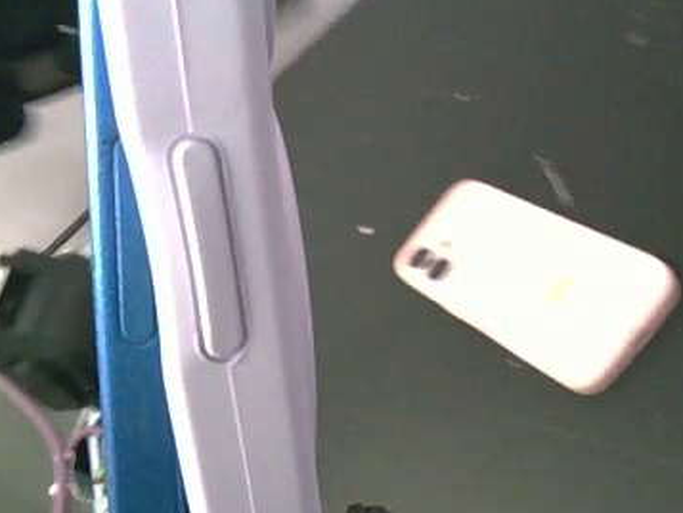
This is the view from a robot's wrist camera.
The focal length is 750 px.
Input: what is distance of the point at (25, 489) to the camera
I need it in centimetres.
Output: Approx. 60 centimeters
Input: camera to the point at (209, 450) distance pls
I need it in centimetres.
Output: Approx. 6 centimeters
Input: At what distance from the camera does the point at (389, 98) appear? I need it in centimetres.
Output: Approx. 58 centimeters
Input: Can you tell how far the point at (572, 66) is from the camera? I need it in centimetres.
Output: Approx. 48 centimeters
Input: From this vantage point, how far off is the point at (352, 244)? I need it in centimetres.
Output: Approx. 52 centimeters
